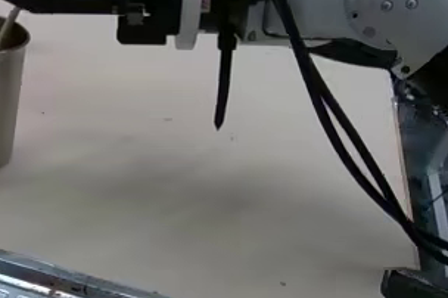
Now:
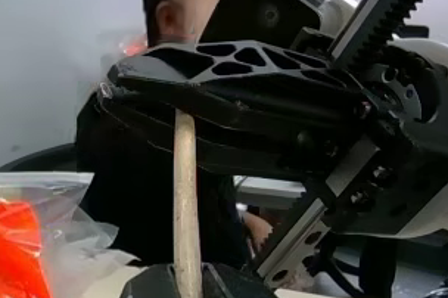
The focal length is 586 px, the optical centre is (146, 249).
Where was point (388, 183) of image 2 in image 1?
moved
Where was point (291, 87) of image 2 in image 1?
moved
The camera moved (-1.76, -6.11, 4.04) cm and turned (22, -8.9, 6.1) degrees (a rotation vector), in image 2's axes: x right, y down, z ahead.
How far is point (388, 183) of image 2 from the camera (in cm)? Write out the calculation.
In image 1: it moved, so can't triangulate
Depth ≈ 16.6 cm
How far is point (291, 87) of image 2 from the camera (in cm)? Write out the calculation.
In image 1: it moved, so can't triangulate
Depth ≈ 14.3 cm
